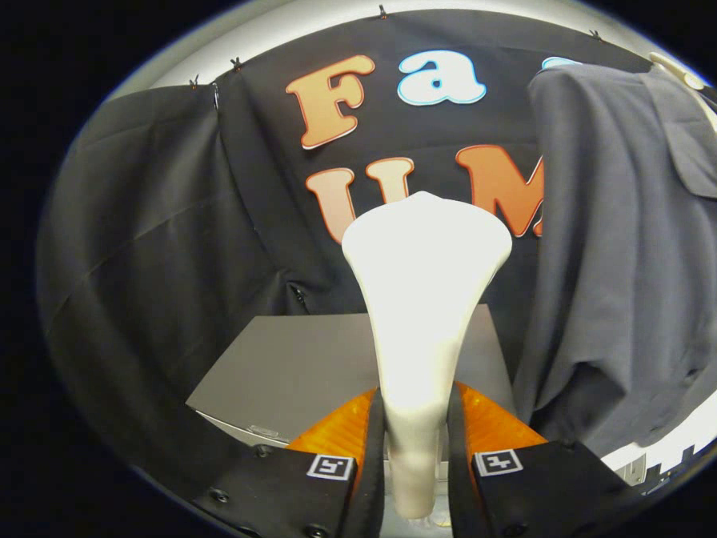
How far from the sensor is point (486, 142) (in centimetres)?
58.2

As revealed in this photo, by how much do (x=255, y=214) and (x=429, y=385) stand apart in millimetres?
970

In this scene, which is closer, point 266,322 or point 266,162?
point 266,322

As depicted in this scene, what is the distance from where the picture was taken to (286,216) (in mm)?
938

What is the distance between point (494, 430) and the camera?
73mm

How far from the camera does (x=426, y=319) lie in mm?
115

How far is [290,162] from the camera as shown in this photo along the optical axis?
32.57 inches

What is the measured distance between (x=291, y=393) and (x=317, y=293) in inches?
29.19

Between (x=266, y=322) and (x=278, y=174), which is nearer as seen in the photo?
(x=266, y=322)

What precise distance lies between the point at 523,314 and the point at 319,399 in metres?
0.779

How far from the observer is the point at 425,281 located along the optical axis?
120 millimetres

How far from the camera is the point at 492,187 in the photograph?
63.0 cm

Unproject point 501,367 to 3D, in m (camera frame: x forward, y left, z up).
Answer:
(0.292, -0.187, -0.154)

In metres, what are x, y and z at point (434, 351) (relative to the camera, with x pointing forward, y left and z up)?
(0.112, -0.034, -0.044)

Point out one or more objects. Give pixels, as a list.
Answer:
- black cloth wall (160, 224)

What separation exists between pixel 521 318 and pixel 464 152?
26.03 inches

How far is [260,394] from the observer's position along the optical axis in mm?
340

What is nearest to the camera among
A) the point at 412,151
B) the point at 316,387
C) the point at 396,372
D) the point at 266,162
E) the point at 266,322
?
the point at 396,372
